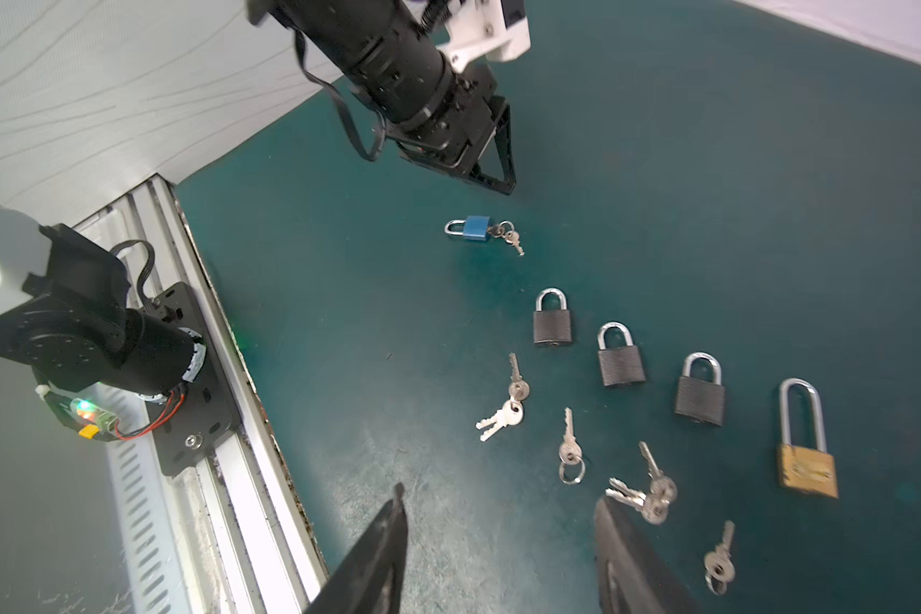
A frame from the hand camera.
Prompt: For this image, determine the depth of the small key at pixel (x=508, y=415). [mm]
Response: 295 millimetres

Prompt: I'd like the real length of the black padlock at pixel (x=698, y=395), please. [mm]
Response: 55 millimetres

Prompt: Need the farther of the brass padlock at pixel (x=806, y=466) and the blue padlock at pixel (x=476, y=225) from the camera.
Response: the blue padlock

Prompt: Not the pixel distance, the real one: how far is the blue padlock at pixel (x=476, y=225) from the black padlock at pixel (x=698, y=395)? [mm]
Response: 244 millimetres

